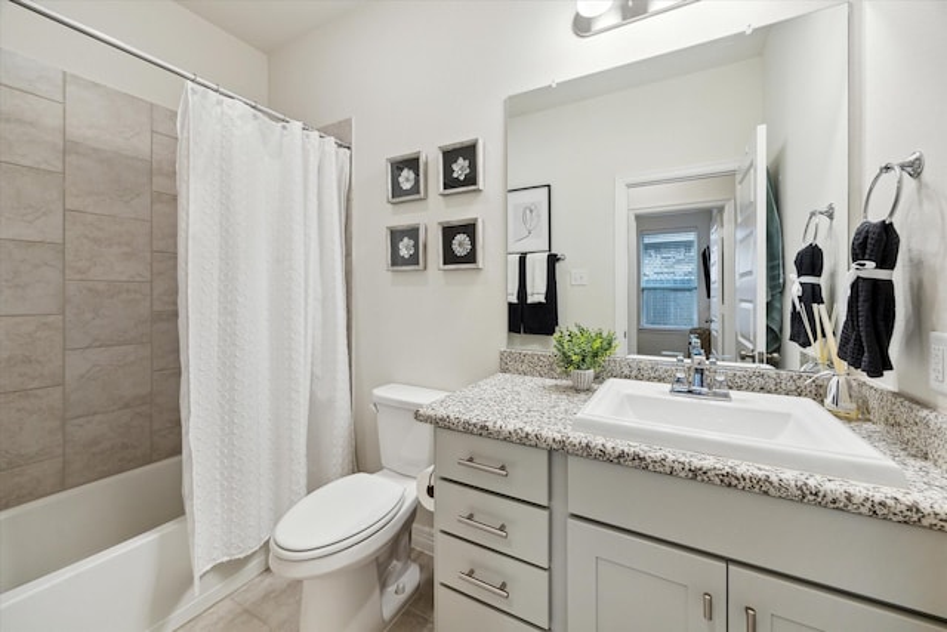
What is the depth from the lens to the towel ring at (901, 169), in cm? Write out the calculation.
Edge pixels: (912, 153), (867, 221)
Actual span across the view ≈ 17.4 cm
Span in pixels = √((912 − 867)² + (221 − 153)²) = 82 px
Focal length ≈ 380 px
Depth = focal length × actual span ÷ span in pixels = 380 × 17.4 ÷ 82 = 80.6 cm
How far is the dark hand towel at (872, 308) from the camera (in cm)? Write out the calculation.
Edge pixels: (876, 220), (867, 376)
Actual span across the view ≈ 33.5 cm
Span in pixels = √((876 − 867)² + (376 − 220)²) = 156 px
Depth = focal length × actual span ÷ span in pixels = 380 × 33.5 ÷ 156 = 81.6 cm
